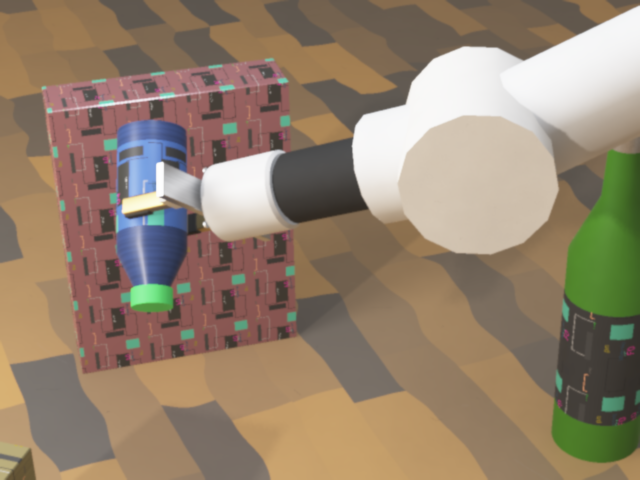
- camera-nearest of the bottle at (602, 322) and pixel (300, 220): Pixel (300, 220).
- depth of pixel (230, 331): 1.3 meters.
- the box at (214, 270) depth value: 1.2 meters.
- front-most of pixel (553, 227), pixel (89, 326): Pixel (89, 326).
